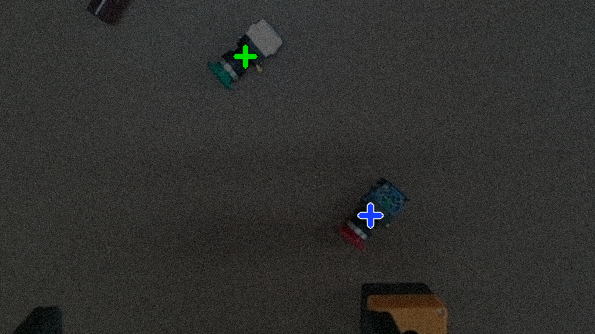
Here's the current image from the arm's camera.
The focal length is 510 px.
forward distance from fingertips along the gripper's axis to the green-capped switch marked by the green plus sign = 385 mm.
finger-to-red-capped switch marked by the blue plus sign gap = 421 mm.
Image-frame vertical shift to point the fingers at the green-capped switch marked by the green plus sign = Up.
